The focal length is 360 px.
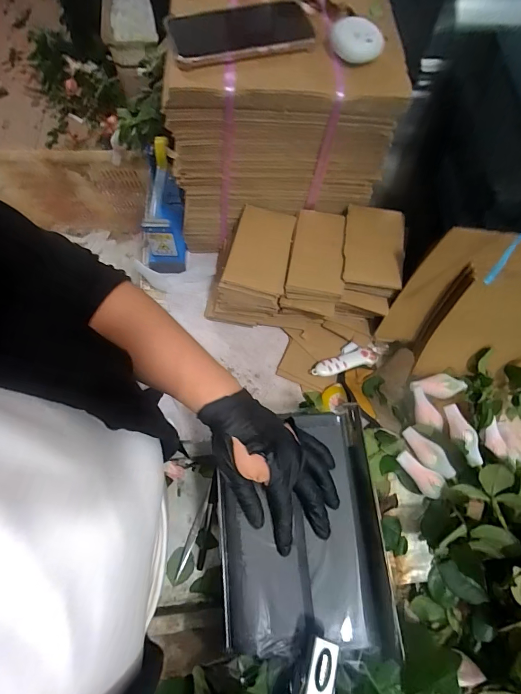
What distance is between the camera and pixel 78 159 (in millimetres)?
877

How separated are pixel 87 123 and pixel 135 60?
58.1cm

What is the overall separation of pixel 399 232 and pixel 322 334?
195 mm

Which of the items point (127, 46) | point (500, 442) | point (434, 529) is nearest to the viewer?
point (434, 529)

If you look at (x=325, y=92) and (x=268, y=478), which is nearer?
(x=268, y=478)

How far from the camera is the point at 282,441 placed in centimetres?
34.7

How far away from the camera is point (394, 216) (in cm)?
54.5

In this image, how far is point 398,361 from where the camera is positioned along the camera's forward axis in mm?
561

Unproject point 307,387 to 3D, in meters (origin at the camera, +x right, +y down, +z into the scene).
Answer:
(0.075, 0.065, 0.580)

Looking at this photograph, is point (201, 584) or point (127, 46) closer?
point (201, 584)

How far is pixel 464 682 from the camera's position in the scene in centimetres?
42.3

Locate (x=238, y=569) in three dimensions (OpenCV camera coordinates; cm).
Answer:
(-2.1, 21.0, 34.1)

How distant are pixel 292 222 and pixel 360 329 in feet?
0.68

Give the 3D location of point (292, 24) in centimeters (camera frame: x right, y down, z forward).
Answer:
(4.1, -41.6, 46.4)

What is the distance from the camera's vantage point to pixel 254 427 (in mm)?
341

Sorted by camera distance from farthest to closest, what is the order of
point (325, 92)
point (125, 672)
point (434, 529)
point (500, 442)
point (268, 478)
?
point (500, 442)
point (434, 529)
point (325, 92)
point (268, 478)
point (125, 672)

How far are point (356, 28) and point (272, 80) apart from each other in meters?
0.11

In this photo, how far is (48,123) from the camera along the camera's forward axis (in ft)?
6.92

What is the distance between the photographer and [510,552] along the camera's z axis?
42.9 centimetres

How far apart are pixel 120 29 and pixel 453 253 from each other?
2448mm

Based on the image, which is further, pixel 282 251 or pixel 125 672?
pixel 282 251

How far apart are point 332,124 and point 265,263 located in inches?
7.58

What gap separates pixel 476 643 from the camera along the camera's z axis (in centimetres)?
44.9
